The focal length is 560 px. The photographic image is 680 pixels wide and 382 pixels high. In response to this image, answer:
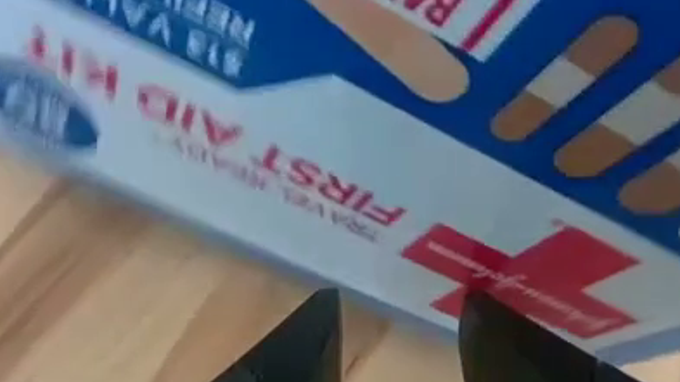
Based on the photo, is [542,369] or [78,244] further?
[78,244]

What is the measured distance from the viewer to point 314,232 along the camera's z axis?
11.2cm

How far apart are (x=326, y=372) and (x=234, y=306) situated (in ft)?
0.197

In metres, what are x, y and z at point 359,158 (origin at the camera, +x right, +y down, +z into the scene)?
(0.003, -0.005, 0.087)

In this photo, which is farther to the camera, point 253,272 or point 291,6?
point 253,272

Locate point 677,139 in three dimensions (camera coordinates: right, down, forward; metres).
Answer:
(0.041, -0.006, 0.067)

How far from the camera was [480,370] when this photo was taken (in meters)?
0.090

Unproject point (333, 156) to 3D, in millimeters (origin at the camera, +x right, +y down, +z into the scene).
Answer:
(-1, -5, 89)

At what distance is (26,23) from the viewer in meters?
0.084

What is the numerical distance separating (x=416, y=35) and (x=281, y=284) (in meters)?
0.087

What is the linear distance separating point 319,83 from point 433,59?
17 mm

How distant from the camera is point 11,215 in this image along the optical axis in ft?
0.400

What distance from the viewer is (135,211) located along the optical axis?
5.12 inches

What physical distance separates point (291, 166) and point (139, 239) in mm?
54

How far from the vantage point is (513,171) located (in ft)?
0.263

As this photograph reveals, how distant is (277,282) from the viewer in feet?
0.452

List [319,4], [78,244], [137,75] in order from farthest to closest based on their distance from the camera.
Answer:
1. [78,244]
2. [137,75]
3. [319,4]

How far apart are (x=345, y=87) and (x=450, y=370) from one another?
0.336ft

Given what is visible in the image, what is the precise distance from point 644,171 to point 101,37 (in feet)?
0.253

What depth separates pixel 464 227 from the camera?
9.5cm

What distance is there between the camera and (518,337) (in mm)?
81

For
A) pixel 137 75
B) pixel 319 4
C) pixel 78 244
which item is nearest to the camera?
pixel 319 4

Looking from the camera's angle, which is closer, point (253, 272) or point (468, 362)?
point (468, 362)
